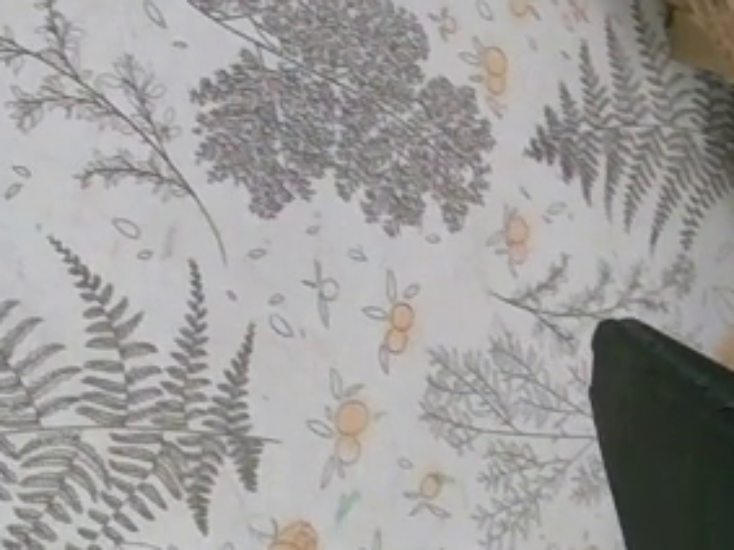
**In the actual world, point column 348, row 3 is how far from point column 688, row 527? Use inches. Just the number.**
10.0

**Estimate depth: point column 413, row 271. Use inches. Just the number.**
14.5

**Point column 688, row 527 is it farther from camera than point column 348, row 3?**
Nope.

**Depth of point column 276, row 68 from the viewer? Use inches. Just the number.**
13.0

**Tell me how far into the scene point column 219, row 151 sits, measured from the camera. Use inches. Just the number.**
12.5

